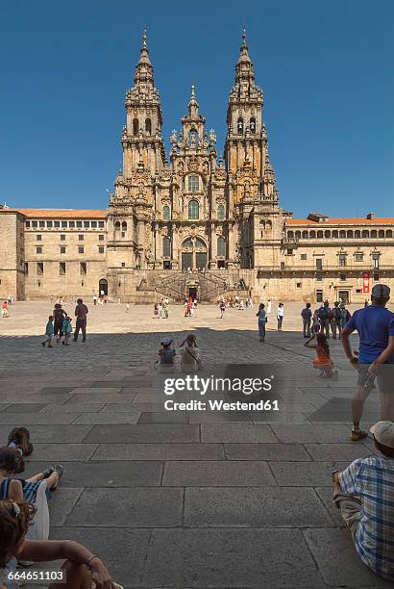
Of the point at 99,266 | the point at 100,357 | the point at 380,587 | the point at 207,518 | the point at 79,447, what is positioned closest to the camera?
the point at 380,587

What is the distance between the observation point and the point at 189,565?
2773 millimetres

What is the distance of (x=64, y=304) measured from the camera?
157 feet

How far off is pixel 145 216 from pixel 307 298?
28221 millimetres

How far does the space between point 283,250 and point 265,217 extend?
18.1 ft

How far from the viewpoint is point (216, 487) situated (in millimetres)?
3943

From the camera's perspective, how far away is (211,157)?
66.8 meters

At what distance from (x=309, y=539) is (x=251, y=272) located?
54.0m

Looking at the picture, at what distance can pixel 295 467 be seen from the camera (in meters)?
4.40

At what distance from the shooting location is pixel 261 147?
215ft

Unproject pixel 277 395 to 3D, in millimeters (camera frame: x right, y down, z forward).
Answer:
(1534, 1920, 7586)

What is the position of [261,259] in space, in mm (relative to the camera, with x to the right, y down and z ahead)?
(9601, -5192, 58719)

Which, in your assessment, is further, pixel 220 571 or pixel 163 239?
pixel 163 239

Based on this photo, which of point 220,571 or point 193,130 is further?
point 193,130

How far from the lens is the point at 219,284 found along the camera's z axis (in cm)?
5412

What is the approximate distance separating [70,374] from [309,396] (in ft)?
18.5

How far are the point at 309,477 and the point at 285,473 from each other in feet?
0.81

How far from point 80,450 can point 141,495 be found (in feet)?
4.65

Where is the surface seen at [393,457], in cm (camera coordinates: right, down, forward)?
(138, 114, 278)

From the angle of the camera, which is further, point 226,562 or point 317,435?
point 317,435

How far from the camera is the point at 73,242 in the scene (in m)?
62.0

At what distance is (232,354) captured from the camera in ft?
42.4

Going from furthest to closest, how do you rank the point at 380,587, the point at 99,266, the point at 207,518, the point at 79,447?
the point at 99,266
the point at 79,447
the point at 207,518
the point at 380,587
